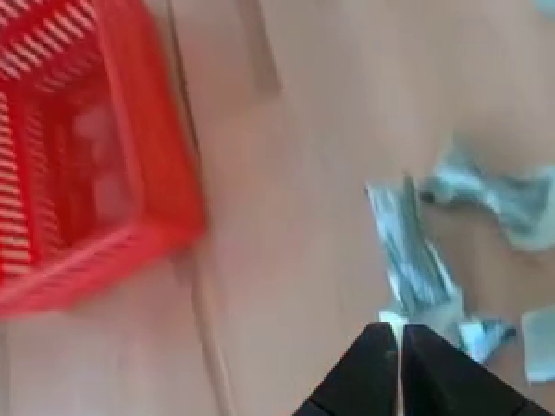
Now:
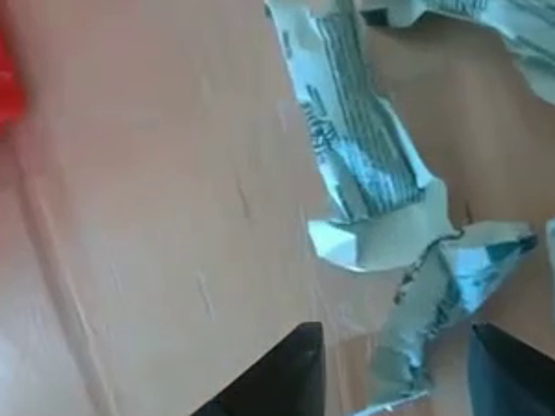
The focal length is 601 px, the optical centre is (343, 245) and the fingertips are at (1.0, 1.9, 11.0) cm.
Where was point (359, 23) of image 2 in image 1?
[416, 199]
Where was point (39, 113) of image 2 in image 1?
[212, 236]
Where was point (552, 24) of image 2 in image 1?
[521, 207]
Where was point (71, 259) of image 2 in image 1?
[221, 333]
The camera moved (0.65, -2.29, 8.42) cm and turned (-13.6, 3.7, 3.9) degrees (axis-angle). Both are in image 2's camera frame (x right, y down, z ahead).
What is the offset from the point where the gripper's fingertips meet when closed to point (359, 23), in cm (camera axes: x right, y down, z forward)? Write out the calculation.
Same point in image 1: (416, 199)
Lens distortion: small
Without the rotation = (416, 199) rotated by (13.6, -3.7, -3.9) degrees = (371, 47)
Parallax in y = 47 - 23 = 24 px
Pixels from centre = 47 - 245 = -198 px
Depth = (focal length × move down - pixels from centre × move ahead) / parallax = (601 × (-2.29) - (-198) × 8.42) / 24 = (-1376.29 - (-1667.16)) / 24 = 290.87 / 24 = 12.1 cm
Right of the camera = (x - centre x) × depth / focal length = (359 - 343) × 12.1 / 601 = 0.3 cm
Down from the camera = (y - centre y) × depth / focal length = (23 - 245) × 12.1 / 601 = -4.5 cm
Offset = (right, down, depth) - fingertips = (0.3, -4.5, 12.1) - (1.0, 1.9, 11.0) = (-0.7, -6.4, 1.1) cm
Is that point where the fingertips would close? no
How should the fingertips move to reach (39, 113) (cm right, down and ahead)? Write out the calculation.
Same point in image 1: (212, 236)
Lens distortion: small
Without the rotation = (212, 236) rotated by (13.6, -3.7, -3.9) degrees = (160, 100)
Parallax in x = 160 - 39 = 121 px
Pixels from centre = 160 - 343 = -183 px
Depth = (focal length × move right - pixels from centre × move ahead) / parallax = (601 × 0.65 - (-183) × 8.42) / 121 = (390.65 - (-1540.86)) / 121 = 1931.51 / 121 = 16.0 cm
Right of the camera = (x - centre x) × depth / focal length = (39 - 343) × 16.0 / 601 = -8.1 cm
Down from the camera = (y - centre y) × depth / focal length = (113 - 245) × 16.0 / 601 = -3.5 cm
Offset = (right, down, depth) - fingertips = (-8.1, -3.5, 16.0) - (1.0, 1.9, 11.0) = (-9.1, -5.4, 5.0) cm
Is that point where the fingertips would close? no
